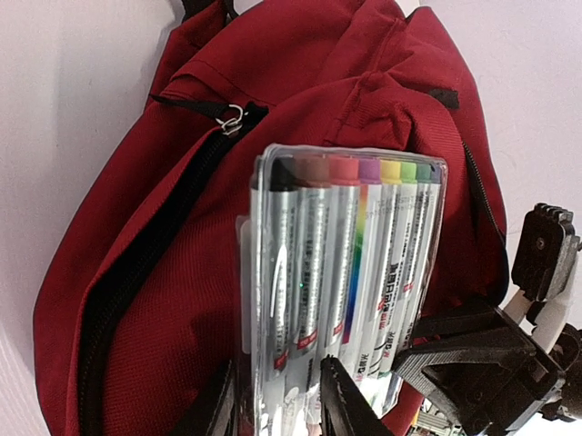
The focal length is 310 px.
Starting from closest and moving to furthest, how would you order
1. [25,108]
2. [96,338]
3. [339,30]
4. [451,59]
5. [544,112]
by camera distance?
[96,338], [25,108], [451,59], [339,30], [544,112]

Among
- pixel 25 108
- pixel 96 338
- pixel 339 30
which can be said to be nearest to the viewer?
pixel 96 338

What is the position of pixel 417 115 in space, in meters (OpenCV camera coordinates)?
(0.056, -0.040, 0.117)

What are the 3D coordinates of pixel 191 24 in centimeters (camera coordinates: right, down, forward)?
(-6.1, -12.5, 17.3)

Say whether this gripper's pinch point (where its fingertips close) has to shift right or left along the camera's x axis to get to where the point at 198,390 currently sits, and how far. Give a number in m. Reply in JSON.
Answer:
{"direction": "left", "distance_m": 0.027}

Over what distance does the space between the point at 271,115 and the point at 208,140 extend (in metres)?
0.030

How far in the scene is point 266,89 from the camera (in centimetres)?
16.2

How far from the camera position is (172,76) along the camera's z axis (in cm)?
15.7

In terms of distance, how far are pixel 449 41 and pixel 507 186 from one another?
53.2cm

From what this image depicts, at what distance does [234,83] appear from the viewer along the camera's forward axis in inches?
6.26

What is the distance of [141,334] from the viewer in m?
0.087

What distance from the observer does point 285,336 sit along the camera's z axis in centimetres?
8.5

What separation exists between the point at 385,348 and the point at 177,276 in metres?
0.092

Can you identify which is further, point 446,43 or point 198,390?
point 446,43

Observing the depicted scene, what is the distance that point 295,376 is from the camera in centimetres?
8.9

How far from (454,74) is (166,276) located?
0.581 ft

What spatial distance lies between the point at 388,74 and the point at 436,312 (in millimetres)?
147

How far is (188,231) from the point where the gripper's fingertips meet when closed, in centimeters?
6.2

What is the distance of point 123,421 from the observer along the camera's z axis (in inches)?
2.78

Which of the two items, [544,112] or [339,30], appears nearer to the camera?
[339,30]

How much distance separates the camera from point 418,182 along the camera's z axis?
4.17 inches

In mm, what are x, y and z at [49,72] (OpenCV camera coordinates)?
(-130, -78, 126)

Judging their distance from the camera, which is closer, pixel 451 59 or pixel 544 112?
pixel 451 59

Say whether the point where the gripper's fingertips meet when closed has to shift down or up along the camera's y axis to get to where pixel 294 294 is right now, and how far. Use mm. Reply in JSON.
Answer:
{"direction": "up", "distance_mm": 29}

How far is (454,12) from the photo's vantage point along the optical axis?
545 mm

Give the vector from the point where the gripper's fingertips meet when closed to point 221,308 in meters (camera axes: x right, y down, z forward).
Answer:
(-0.021, -0.020, 0.004)

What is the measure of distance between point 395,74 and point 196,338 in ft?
0.466
